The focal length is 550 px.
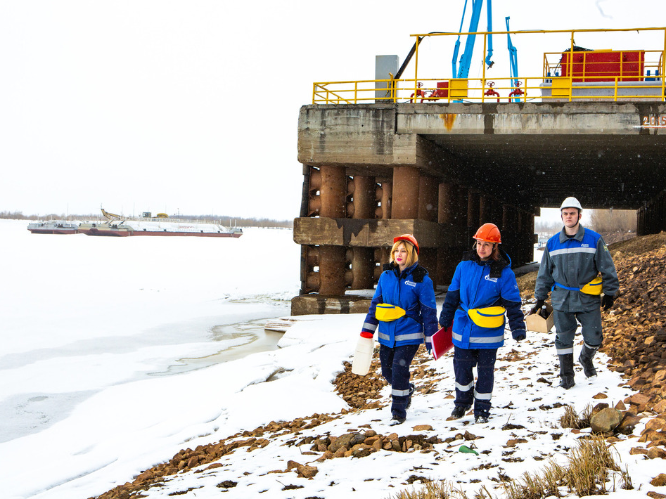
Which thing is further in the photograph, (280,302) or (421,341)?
(280,302)

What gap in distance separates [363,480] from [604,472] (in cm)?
142

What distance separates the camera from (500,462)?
3520 mm

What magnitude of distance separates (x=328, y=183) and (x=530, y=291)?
5.81m

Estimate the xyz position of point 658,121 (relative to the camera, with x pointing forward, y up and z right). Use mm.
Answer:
(12488, 2932, 7440)

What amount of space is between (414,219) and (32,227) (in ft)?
256

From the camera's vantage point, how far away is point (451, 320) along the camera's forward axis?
4.82 meters

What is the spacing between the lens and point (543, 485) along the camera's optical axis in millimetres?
2953

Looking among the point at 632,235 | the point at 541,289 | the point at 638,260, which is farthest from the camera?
the point at 632,235

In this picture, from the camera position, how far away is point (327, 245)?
14.6m

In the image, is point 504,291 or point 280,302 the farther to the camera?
point 280,302

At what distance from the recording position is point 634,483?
2.85 meters

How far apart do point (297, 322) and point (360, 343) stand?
7859 mm

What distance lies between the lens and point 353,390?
701 cm

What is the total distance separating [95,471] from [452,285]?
3783 mm

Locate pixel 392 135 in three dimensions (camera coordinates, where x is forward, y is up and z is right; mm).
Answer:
(13592, 2807, 1480)

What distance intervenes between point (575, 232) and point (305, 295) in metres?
10.4

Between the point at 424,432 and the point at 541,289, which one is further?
the point at 541,289

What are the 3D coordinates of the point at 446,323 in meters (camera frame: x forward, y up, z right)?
(4.80, -0.65, 1.00)

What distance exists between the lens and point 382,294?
484 centimetres

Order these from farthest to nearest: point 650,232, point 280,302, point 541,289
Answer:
point 650,232, point 280,302, point 541,289

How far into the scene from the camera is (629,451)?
10.9ft

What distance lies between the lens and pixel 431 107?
43.9ft
